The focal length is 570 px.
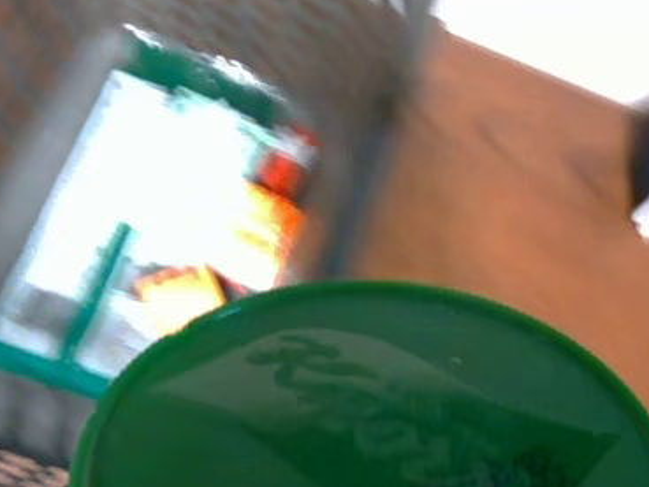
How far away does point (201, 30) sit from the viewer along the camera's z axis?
50.5cm

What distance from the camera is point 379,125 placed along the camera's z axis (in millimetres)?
271

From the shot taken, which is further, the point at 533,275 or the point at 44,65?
the point at 533,275

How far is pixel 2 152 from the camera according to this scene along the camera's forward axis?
457 mm

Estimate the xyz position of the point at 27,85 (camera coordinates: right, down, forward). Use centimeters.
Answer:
(-22.9, -12.2, 45.8)

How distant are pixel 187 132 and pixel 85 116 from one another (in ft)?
0.295

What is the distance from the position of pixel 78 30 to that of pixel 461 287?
1.333 feet

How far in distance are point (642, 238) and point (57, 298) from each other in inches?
22.11

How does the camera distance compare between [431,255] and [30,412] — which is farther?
[431,255]

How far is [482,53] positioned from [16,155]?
0.469 m

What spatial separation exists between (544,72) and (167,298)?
471mm

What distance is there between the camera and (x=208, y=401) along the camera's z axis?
7.4cm

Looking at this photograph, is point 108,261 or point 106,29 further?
point 106,29

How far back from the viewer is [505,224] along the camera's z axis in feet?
1.864

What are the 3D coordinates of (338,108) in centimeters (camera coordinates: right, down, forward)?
(1.3, -11.6, 49.8)

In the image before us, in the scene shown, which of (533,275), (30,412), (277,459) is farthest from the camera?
(533,275)

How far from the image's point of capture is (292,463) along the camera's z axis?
6.7cm

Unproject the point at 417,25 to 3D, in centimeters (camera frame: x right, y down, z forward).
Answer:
(4.6, -10.7, 28.2)

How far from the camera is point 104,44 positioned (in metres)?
0.520

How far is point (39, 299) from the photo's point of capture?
17.53 inches

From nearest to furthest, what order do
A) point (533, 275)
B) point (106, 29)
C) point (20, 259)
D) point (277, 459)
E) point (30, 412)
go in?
point (277, 459) < point (30, 412) < point (20, 259) < point (106, 29) < point (533, 275)

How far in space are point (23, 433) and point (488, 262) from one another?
42.0 centimetres

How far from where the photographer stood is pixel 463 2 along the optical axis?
58.1cm
